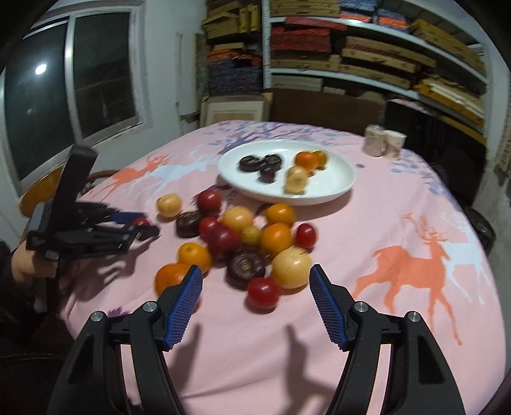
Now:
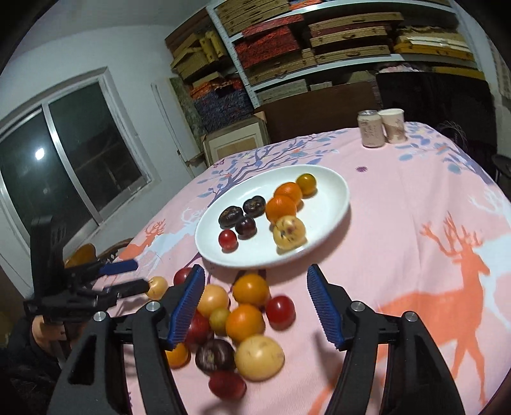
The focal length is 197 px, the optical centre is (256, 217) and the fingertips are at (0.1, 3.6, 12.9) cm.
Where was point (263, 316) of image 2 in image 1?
[290, 238]
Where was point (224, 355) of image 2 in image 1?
[259, 265]
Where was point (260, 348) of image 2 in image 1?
[299, 258]
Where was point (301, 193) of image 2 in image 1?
[317, 164]
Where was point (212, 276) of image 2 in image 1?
[231, 205]
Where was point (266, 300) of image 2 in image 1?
[291, 227]
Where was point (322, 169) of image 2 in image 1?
[333, 154]
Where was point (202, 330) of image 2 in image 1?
[234, 242]
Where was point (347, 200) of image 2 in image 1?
[353, 181]
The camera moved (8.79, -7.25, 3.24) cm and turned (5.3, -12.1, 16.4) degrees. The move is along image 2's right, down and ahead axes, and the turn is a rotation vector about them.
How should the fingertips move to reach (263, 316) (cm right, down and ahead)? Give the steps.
Same point in image 1: (290, 238)
Lens distortion: small
Corrected for the turn = (290, 238) rotated by (-5.3, 12.1, -16.4) degrees = (343, 241)
Parallax in x = 343 - 263 = 80 px
Pixels from centre = 343 - 256 = 87 px
Depth = (focal length * move right - pixels from centre * move ahead) / parallax = (197 * 8.79 - 87 * 3.24) / 80 = (1731.63 - 281.88) / 80 = 1449.75 / 80 = 18.1 cm
Right of the camera: about 0.6 cm
Down from the camera: about 10.0 cm
Offset = (right, down, depth) - fingertips = (0.6, 10.0, 18.1) - (0.1, 3.6, 12.9) = (0.5, 6.4, 5.2) cm
Between the fingers? no
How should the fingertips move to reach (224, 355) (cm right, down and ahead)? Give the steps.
Same point in image 1: (259, 265)
Lens distortion: too large to triangulate
Depth by eye: about 14.8 cm
Right of the camera: about -3.0 cm
Down from the camera: about 12.8 cm
Offset = (right, down, depth) - fingertips = (-3.0, 12.8, 14.8) - (0.1, 3.6, 12.9) = (-3.1, 9.2, 1.9) cm
Between the fingers? no
